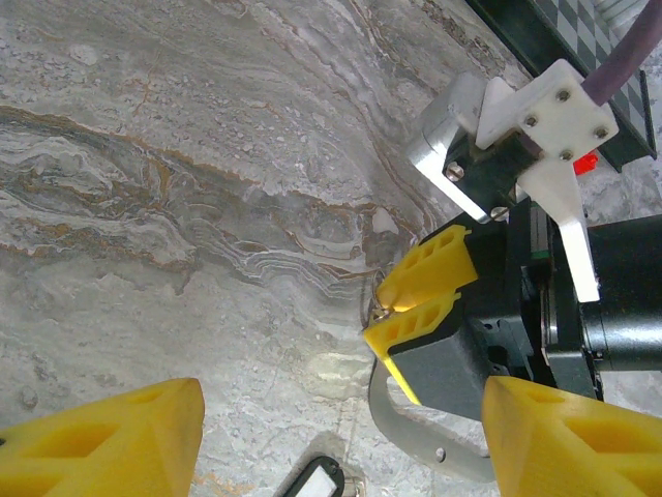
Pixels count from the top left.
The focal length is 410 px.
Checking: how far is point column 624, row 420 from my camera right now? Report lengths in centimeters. 6.9 centimeters.
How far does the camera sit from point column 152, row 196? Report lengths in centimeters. 18.2 centimeters.
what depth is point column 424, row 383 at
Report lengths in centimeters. 17.1 centimeters.
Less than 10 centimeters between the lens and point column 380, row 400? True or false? False.
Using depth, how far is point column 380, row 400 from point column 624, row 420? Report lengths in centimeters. 16.3 centimeters.
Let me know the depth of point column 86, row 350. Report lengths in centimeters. 15.2 centimeters.
